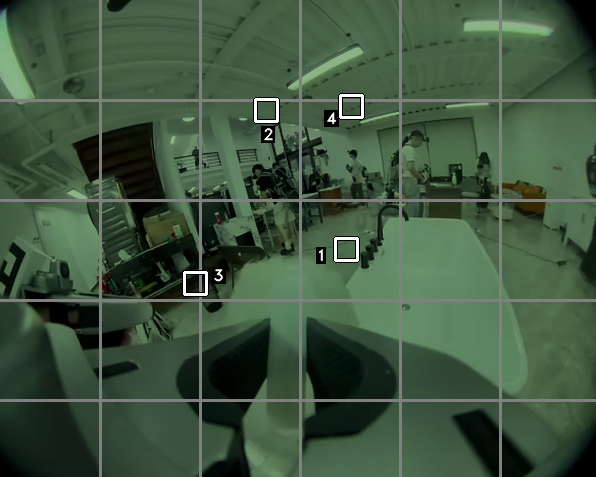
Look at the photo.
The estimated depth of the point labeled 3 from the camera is 2.20m.
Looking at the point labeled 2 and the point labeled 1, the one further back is the point labeled 2.
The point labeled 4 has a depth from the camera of 3.41m.
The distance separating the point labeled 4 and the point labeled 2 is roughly 2.30m.
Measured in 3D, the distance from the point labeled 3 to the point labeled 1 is 2.42m.
